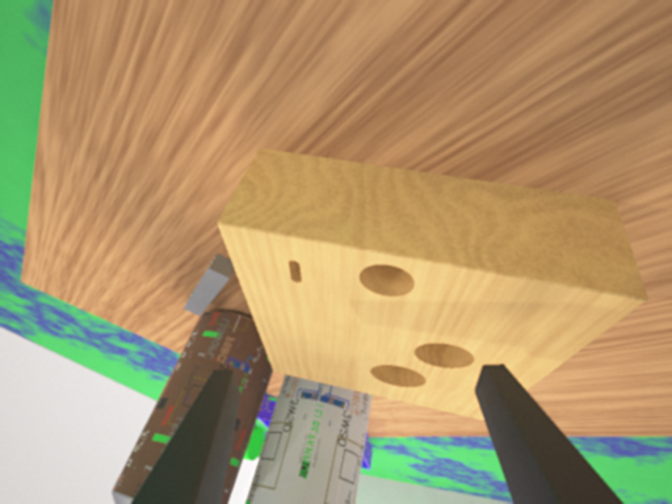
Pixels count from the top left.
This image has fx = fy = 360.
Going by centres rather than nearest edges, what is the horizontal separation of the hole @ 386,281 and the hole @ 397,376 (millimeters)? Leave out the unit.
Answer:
84
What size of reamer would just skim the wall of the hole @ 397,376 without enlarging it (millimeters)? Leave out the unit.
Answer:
28
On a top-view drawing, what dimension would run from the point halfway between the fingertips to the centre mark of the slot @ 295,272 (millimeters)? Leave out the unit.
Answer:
34
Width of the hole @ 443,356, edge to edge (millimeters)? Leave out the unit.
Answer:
25
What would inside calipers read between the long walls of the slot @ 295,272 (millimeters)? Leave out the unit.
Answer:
4
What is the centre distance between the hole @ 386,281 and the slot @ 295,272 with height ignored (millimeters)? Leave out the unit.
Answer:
32
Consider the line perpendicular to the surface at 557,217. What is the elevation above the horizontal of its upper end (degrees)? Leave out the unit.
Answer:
0
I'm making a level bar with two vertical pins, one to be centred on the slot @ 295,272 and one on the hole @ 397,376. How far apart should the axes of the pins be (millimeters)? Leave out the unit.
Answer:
91
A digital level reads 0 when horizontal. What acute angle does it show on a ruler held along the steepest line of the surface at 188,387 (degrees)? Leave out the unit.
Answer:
90
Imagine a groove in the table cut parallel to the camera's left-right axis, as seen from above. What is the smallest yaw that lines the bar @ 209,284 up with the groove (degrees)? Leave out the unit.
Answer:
58
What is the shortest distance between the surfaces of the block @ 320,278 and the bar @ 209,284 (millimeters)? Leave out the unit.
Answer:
28
